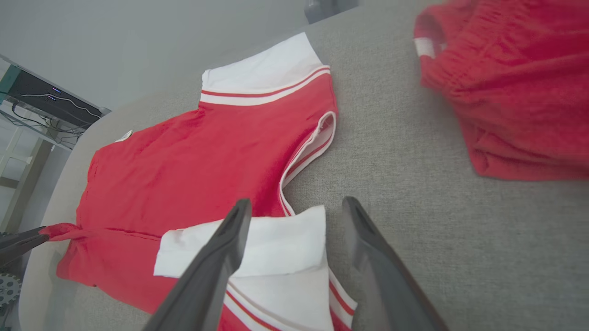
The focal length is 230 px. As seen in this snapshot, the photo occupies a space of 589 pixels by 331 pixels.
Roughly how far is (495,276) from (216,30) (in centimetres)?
68.6

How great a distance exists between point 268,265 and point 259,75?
186 mm

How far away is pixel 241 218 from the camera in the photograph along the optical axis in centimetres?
8.5

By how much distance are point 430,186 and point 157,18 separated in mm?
709

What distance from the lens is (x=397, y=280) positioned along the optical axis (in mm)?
65

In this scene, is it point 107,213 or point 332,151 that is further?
point 107,213

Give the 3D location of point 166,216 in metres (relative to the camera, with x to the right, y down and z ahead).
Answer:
(-0.136, 0.056, 0.240)

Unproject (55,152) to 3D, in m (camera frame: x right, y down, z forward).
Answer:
(-1.750, -0.084, 1.593)

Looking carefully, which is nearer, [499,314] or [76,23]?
[499,314]

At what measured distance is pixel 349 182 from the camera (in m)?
0.17

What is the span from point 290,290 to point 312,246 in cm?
3.7

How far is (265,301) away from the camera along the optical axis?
0.14 meters

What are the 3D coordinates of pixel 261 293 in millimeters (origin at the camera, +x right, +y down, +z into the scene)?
(-21, 82, 142)

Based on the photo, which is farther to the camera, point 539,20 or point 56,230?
point 56,230

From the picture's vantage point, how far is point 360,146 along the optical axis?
17.5cm

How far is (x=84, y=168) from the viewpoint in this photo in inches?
17.29

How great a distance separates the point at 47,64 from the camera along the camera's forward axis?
70.8cm

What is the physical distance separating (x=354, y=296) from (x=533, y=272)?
0.09m

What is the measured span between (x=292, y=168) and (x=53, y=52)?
0.96 meters

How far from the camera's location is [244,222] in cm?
8.6

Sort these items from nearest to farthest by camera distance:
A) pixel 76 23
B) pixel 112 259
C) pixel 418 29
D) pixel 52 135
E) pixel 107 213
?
pixel 418 29, pixel 112 259, pixel 107 213, pixel 76 23, pixel 52 135

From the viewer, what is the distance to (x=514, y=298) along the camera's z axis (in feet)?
0.35

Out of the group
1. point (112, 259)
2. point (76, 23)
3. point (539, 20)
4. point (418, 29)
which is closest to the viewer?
point (539, 20)
